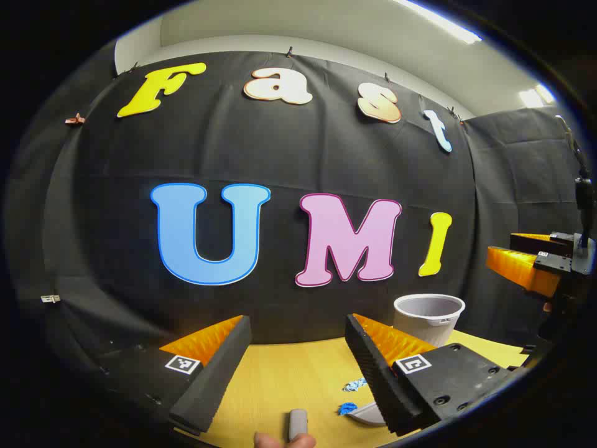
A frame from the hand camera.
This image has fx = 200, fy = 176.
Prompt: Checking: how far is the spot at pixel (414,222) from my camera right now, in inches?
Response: ~21.5 inches.

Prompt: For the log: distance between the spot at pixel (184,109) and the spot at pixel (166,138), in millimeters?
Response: ~99 millimeters.

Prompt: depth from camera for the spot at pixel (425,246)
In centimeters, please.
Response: ~55.8 centimeters.

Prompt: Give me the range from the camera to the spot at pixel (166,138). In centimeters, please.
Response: ~37.2 centimeters.

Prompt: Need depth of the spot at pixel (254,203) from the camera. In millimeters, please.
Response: ~438 millimeters.

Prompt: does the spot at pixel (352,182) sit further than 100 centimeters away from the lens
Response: No.

